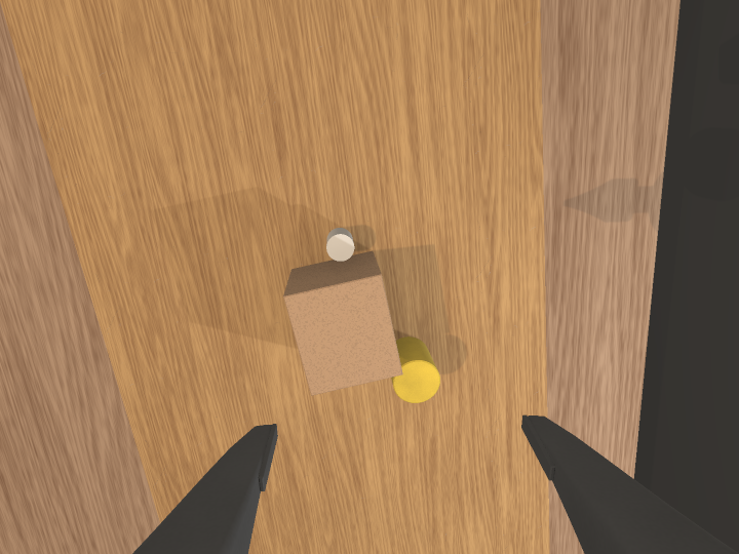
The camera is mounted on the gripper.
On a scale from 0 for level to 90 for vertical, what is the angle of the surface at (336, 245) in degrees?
0
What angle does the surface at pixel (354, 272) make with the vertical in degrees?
0
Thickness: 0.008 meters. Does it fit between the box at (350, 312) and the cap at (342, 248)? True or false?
False
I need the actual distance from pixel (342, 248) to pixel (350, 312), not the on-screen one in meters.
0.061
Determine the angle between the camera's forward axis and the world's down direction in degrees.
17
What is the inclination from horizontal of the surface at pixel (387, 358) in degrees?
0
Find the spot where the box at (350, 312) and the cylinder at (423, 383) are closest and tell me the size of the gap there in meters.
0.006
